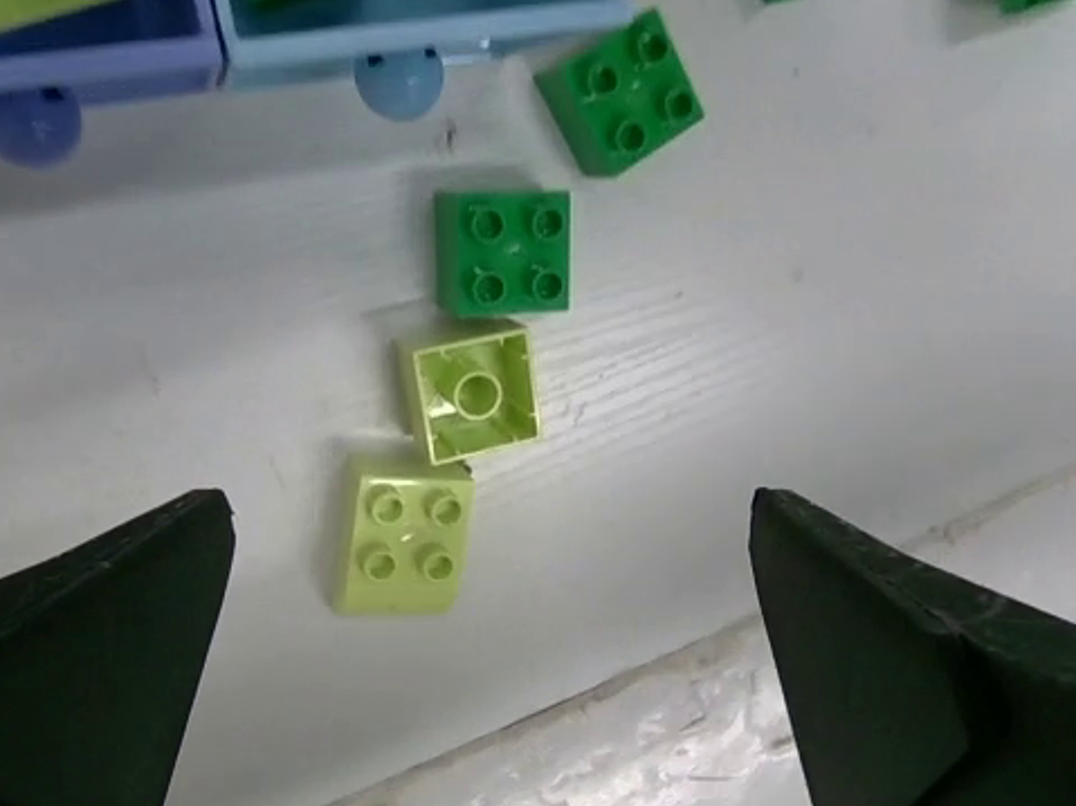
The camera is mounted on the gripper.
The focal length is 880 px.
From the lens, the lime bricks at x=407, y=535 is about 9.3in away.
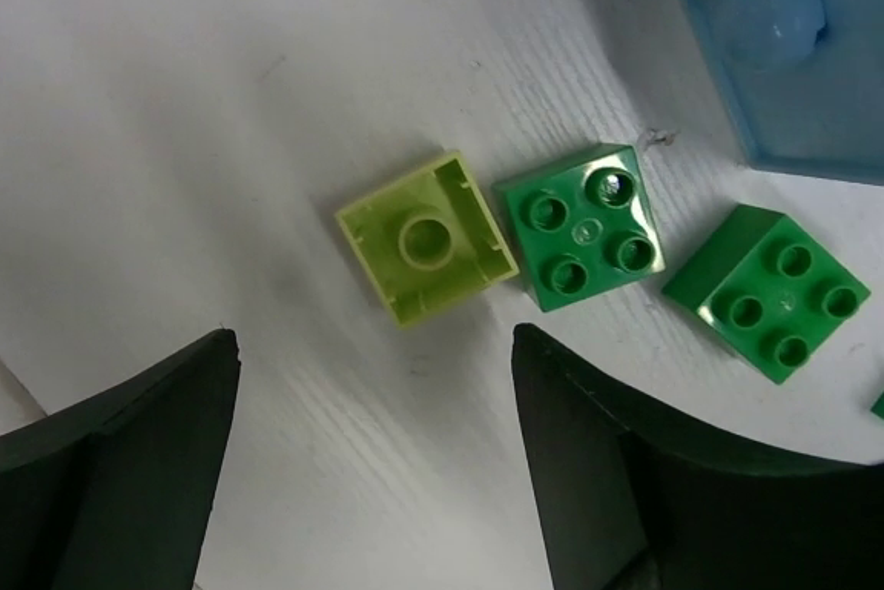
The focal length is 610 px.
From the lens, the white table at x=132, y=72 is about 5.9in away.
